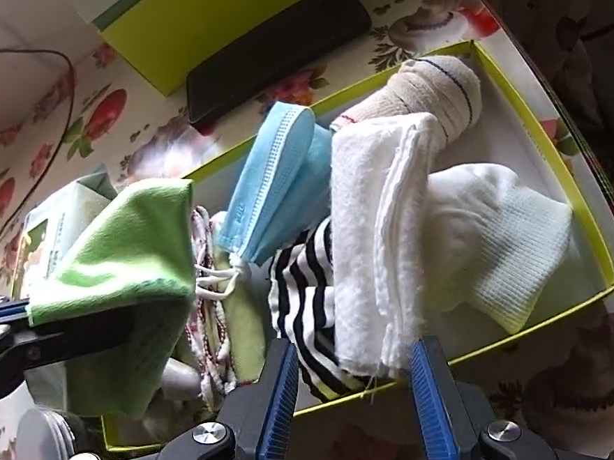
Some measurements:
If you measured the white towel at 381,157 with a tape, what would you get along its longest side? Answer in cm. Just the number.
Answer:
10.3
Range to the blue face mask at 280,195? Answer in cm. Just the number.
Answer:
20.9
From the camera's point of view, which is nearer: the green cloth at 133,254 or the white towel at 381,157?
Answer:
green cloth
